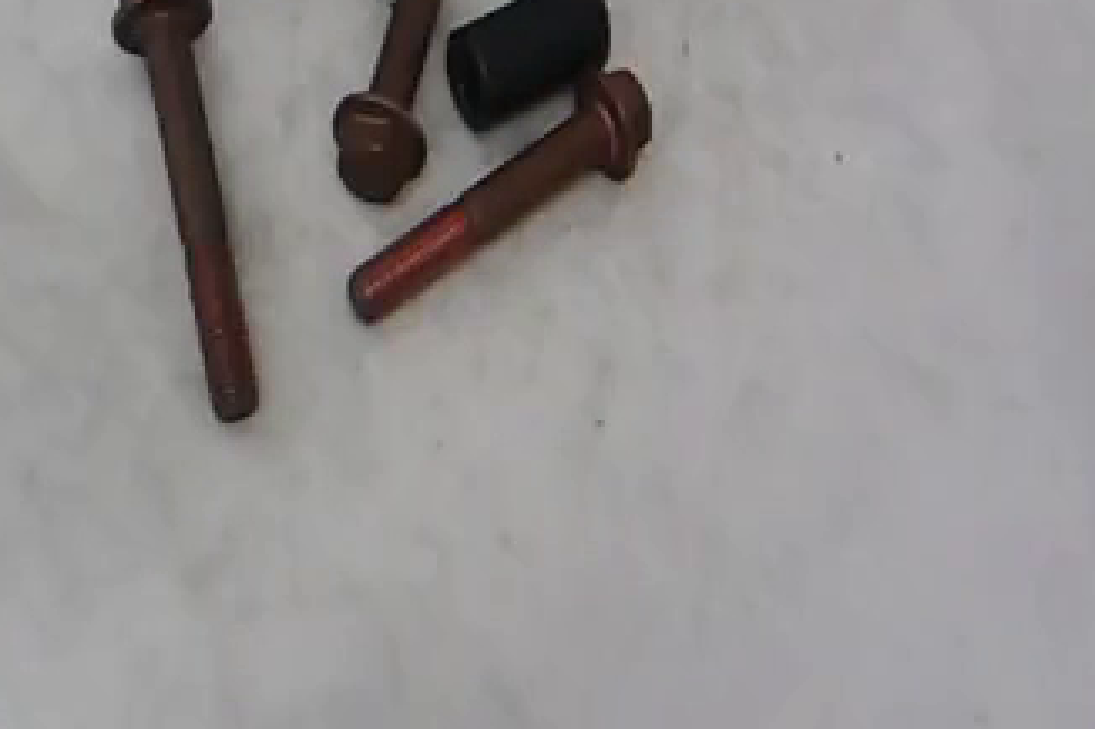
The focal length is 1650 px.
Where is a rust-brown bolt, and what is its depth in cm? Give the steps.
Pixel: (606, 132)
Edges: (373, 322), (643, 96)
Span in pixels = sqrt((643 - 373)^2 + (322 - 96)^2) = 352 px
Physical span: about 6.7 cm
Depth = focal length * physical span / span in pixels = 1650 * 6.7 / 352 = 31.4 cm
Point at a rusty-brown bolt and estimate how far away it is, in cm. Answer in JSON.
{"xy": [374, 125], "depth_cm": 29.4}
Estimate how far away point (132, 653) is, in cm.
25.9
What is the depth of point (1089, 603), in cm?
29.9
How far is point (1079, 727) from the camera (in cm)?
29.0
